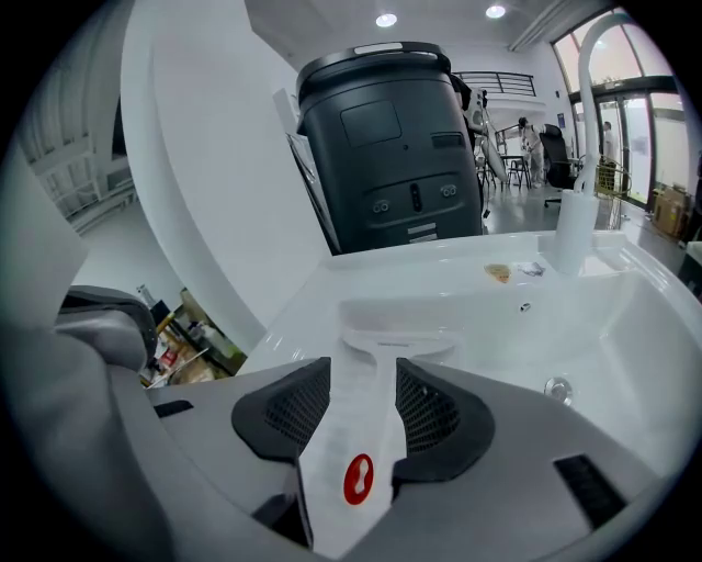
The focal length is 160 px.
So is the tall black bin at pixel (389, 155) further from the camera than 100 cm, would you say? Format: JSON
=> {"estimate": false}
Pixel (230, 224) or pixel (216, 315): which one is farther away from the camera? Format: JSON
=> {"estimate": "pixel (216, 315)"}
Pixel (493, 330) is how far from the camera in centimetres? No need to be exact. Format: JSON
=> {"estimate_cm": 18}
How much farther off is pixel (440, 161) than pixel (372, 277) in centimetres? No need to be exact. Format: JSON
=> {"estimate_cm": 13}
